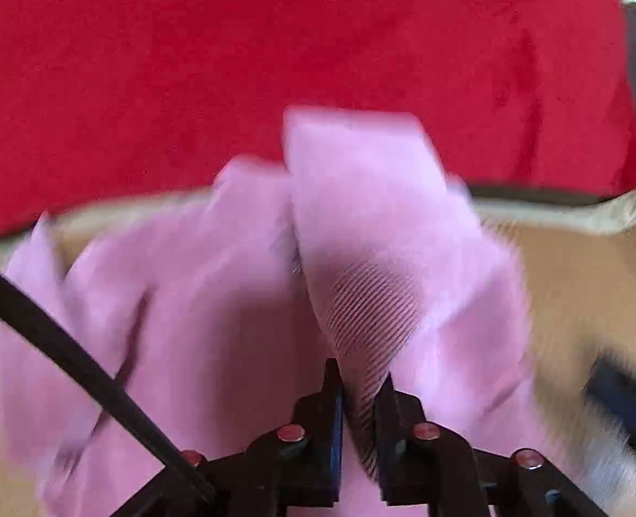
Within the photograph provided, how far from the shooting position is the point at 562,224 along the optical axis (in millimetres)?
409

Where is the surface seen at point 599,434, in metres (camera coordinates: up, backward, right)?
(-0.177, -0.213, 0.283)

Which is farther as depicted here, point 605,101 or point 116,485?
point 605,101

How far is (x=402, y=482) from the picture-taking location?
0.210 feet

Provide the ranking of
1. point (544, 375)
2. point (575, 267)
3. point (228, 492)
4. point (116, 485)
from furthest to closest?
point (575, 267), point (544, 375), point (116, 485), point (228, 492)

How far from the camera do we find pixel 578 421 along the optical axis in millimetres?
225

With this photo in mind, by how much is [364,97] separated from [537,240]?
29.0 cm

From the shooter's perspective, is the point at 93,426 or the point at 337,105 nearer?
the point at 93,426

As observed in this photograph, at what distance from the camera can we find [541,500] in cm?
4.6

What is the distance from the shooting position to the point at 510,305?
0.212 metres

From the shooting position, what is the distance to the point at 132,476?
0.524 feet

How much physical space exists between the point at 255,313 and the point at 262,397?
0.061 m

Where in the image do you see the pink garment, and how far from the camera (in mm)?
[222,298], 242 mm

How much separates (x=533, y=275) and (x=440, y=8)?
335 mm

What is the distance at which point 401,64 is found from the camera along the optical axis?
0.318 meters

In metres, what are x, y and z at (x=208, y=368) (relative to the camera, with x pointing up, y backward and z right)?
(-0.074, -0.212, -0.076)

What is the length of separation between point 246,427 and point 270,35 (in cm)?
35.7

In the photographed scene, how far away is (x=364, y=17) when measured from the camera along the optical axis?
11.42 inches
